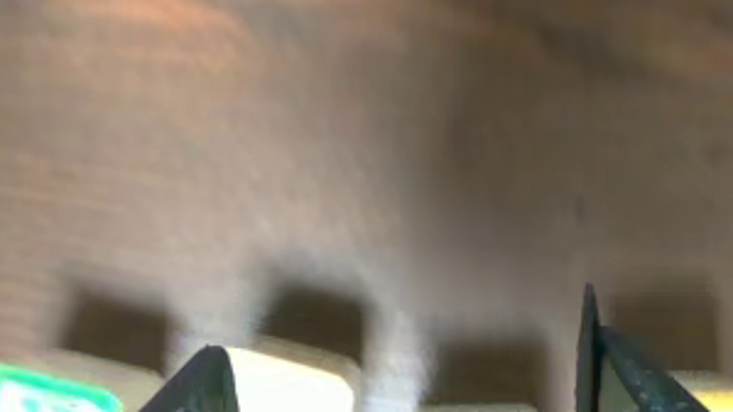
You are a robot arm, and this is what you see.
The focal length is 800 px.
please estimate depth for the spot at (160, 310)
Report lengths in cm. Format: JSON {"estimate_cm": 20.9}
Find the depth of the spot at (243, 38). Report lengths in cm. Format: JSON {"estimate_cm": 21.3}
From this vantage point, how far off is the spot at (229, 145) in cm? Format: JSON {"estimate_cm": 21.1}
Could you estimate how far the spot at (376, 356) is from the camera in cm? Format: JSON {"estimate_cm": 20.4}
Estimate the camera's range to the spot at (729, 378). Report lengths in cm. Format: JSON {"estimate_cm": 19.7}
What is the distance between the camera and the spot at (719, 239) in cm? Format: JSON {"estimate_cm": 19.9}
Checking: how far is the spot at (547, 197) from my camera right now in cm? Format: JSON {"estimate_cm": 20.4}
